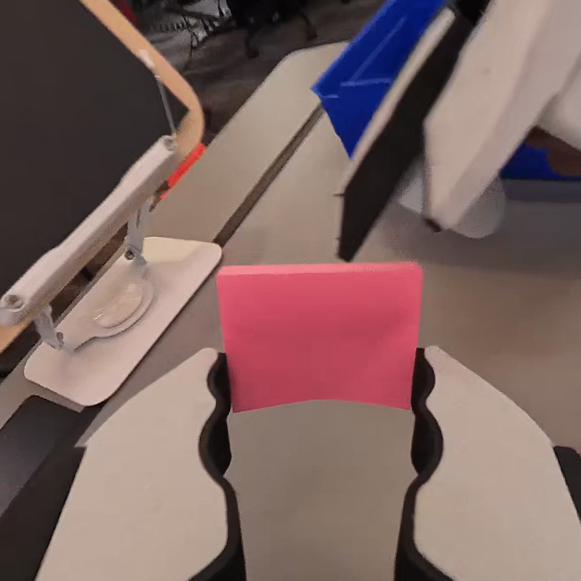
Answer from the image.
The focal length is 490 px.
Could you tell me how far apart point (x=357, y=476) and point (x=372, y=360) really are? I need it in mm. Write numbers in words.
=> two hundred thirteen millimetres
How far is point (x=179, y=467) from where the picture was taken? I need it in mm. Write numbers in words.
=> eighty-three millimetres
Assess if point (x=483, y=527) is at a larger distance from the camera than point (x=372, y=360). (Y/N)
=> N
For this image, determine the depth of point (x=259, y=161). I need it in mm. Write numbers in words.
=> six hundred ninety-eight millimetres
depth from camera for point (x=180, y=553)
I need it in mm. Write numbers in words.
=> sixty-six millimetres
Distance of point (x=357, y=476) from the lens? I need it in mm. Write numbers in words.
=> three hundred eight millimetres
